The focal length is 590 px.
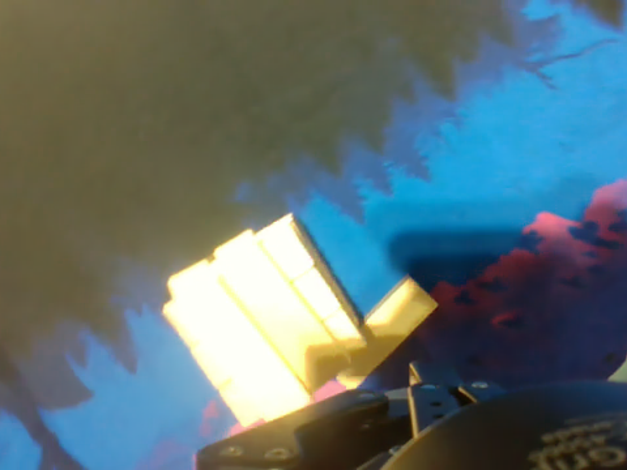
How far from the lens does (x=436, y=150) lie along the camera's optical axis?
0.357m

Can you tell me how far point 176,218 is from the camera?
0.362 m

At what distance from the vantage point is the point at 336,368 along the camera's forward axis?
0.942 ft

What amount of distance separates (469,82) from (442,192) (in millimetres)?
67

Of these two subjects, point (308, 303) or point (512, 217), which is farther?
point (512, 217)

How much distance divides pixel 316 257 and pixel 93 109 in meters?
0.161

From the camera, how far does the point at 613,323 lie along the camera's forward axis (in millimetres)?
365

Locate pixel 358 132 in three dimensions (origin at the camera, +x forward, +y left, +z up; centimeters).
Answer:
(35.7, -2.7, 6.2)

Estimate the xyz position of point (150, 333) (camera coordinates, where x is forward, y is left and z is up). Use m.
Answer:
(0.369, 0.100, -0.061)

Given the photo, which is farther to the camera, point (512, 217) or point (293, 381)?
point (512, 217)

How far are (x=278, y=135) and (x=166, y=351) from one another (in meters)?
0.151

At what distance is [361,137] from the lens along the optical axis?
0.357m

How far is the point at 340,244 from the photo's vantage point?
0.363 meters

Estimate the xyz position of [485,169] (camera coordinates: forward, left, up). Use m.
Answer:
(0.358, -0.105, 0.040)

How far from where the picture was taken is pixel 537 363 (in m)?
0.367

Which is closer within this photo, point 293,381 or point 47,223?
point 293,381

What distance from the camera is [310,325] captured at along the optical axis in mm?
287

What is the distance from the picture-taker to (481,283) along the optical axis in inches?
14.32

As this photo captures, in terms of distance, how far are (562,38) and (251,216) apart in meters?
0.215

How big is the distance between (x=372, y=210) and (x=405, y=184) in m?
0.026

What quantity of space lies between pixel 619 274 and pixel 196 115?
0.277 metres
